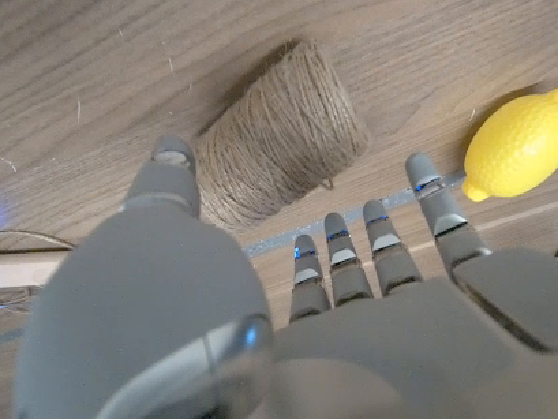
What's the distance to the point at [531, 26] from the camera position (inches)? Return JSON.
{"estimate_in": 8.0}
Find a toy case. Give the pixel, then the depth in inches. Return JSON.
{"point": null, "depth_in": null}
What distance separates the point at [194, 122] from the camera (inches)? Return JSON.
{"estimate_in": 8.8}
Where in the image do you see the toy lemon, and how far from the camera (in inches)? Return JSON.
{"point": [521, 143], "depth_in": 8.3}
